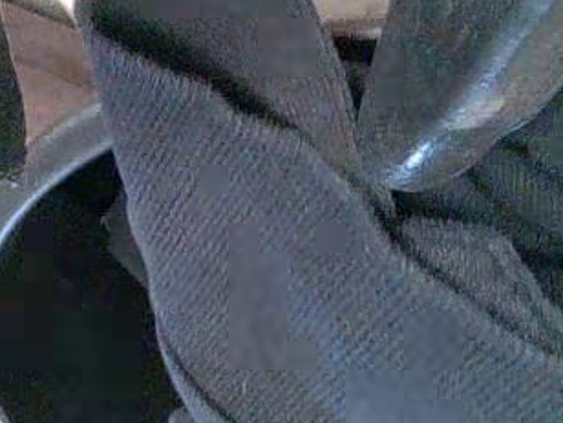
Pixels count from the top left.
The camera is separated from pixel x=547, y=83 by 7.7 cm.
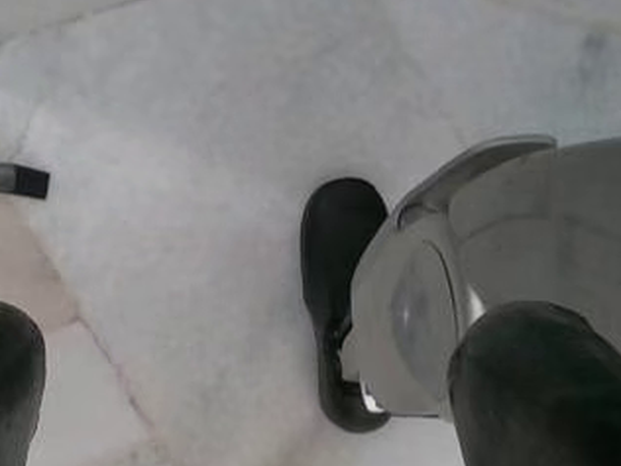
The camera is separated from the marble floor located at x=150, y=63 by 58.5 cm.
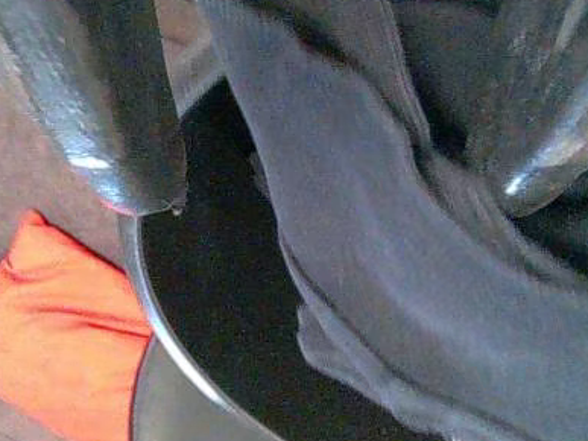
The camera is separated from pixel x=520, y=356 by 10.8 cm.
